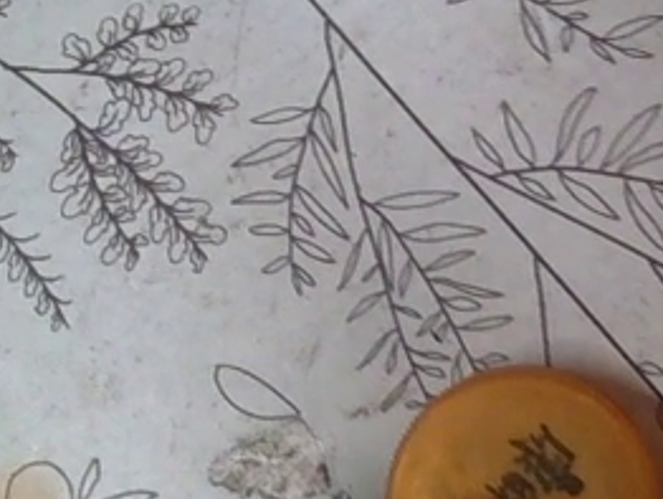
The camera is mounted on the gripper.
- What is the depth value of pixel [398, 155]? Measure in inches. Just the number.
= 4.8
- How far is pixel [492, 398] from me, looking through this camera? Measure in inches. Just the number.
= 4.1
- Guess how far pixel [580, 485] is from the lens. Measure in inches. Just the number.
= 3.9
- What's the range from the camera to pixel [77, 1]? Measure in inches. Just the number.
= 5.3
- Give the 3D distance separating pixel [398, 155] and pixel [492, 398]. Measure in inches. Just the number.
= 1.3
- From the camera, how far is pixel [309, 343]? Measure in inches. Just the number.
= 4.7
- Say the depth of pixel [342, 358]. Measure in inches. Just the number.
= 4.7
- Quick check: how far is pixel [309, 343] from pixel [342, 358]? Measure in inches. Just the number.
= 0.2
